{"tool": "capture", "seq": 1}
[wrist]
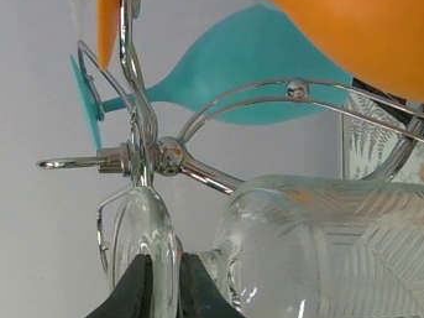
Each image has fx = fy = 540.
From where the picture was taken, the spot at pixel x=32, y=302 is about 718 millimetres away.
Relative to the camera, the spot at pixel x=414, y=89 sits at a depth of 186 millimetres.
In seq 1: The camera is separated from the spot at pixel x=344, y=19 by 174 millimetres.
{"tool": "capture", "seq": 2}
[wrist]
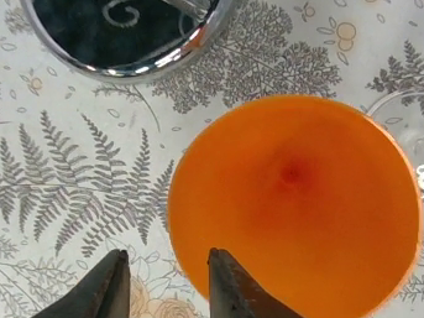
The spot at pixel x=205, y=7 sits 326 millimetres from the camera.
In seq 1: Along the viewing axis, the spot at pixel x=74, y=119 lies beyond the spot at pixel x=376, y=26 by 531 millimetres.
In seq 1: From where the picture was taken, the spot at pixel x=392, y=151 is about 588 millimetres away.
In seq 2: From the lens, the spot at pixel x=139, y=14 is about 329 millimetres away.
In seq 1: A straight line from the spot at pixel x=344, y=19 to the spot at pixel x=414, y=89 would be 36 millimetres long.
